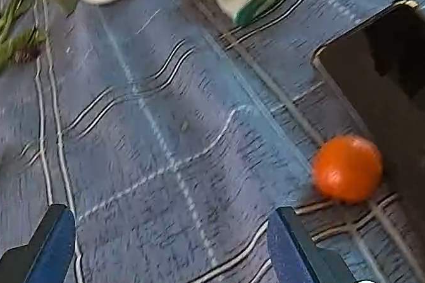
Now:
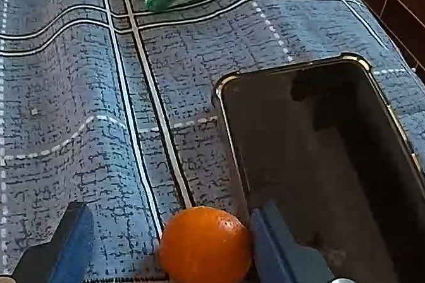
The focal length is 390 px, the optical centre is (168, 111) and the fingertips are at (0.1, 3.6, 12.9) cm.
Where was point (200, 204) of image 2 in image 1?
[333, 139]
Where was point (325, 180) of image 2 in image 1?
[414, 94]
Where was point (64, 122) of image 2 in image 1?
[212, 124]
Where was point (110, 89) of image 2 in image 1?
[237, 90]
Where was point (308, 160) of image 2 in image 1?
[399, 87]
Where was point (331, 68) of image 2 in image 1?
[390, 16]
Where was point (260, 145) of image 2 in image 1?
[360, 88]
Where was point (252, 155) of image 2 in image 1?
[357, 96]
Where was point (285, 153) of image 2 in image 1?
[380, 87]
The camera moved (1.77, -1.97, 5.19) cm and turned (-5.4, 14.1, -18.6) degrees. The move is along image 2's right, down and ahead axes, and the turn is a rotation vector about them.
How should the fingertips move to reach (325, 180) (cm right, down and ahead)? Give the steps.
Same point in image 1: (414, 94)
Lens distortion: too large to triangulate
Depth by eye ≈ 13.6 cm
Right of the camera ≈ 5.9 cm
Down from the camera ≈ 2.6 cm
From the fingertips = (right, down, depth) - fingertips = (5.9, 2.6, 13.6) - (0.1, 3.6, 12.9) = (5.8, -1.0, 0.7) cm
Between the fingers? no
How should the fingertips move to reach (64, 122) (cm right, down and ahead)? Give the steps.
Same point in image 1: (212, 124)
Lens distortion: small
Corrected for the turn = (212, 124) rotated by (5.4, -14.1, 18.6) degrees = (117, 85)
Disparity in x = 117 - 64 = 53 px
Pixels from centre = 117 - 168 = -51 px
Depth = (focal length · move right - pixels from centre · move ahead) / disparity = (390 · 1.77 - (-51) · 5.19) / 53 = (690.3 - (-264.69)) / 53 = 954.99 / 53 = 18.0 cm
Right of the camera ≈ -5.0 cm
Down from the camera ≈ 0.5 cm
From the fingertips = (right, down, depth) - fingertips = (-5.0, 0.5, 18.0) - (0.1, 3.6, 12.9) = (-5.1, -3.1, 5.1) cm
Between the fingers? no
